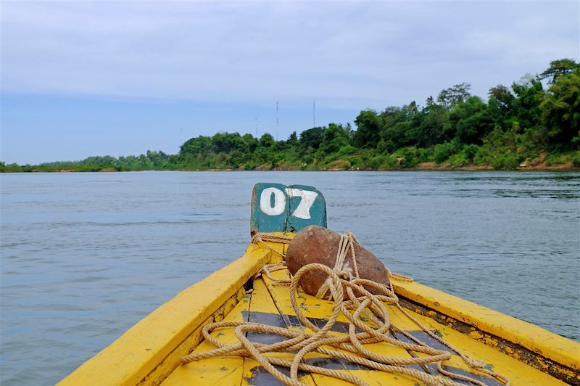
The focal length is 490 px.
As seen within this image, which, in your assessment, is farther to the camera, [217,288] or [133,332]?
[217,288]

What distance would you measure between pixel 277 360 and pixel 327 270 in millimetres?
516

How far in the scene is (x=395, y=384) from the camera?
1.73m

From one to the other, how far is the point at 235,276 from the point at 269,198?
199 centimetres

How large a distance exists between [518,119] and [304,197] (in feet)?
171

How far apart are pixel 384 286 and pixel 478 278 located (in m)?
4.63

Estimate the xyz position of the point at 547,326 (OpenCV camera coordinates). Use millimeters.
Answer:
(2519, 1307, 4770)

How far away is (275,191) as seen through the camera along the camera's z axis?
15.5ft

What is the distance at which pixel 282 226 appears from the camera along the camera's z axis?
4.56 m

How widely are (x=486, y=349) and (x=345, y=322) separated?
2.13 ft

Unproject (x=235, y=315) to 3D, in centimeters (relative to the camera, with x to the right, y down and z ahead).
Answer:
(-27, 61, 243)

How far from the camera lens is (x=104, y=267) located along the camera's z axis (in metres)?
7.13

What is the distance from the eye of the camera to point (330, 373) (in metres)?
1.70

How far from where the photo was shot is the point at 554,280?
6.52 metres

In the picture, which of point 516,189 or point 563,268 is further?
point 516,189

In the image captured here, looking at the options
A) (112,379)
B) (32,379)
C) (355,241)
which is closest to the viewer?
(112,379)

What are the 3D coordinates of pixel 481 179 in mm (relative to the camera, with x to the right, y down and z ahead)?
(12427, -872, 31750)

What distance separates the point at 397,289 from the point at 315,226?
2.05 feet

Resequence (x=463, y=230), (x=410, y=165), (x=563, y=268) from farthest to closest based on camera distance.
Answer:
(x=410, y=165), (x=463, y=230), (x=563, y=268)

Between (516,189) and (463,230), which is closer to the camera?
(463,230)

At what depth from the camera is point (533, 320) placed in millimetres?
4965

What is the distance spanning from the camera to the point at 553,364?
1.97 m

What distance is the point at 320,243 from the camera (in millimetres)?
2861
